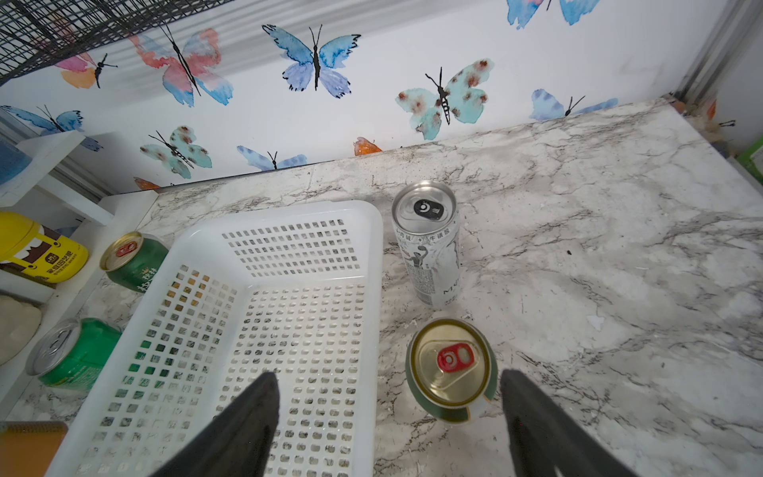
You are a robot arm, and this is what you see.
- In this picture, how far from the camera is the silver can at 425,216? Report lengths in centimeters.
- 21.4cm
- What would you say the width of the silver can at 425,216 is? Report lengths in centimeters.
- 4.8cm
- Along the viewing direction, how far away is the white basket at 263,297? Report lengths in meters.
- 0.375m
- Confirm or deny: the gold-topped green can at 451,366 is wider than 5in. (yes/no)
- no
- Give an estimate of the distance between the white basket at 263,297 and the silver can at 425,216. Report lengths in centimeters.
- 27.5cm
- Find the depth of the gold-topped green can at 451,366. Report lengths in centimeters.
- 18.0cm
